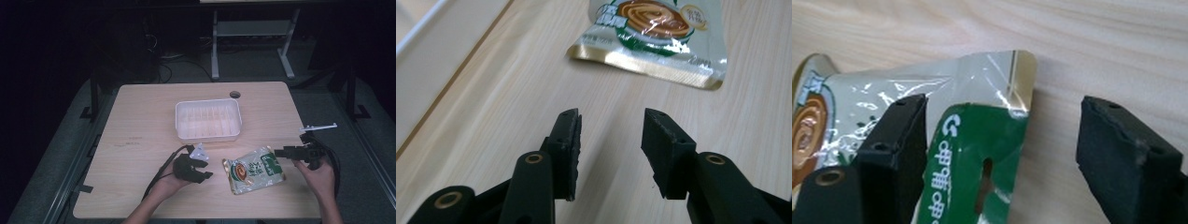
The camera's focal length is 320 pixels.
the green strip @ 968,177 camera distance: 143 mm.
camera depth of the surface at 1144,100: 150 mm.
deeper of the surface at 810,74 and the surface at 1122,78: The surface at 810,74.
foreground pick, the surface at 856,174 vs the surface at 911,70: The surface at 856,174.
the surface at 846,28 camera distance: 235 mm.
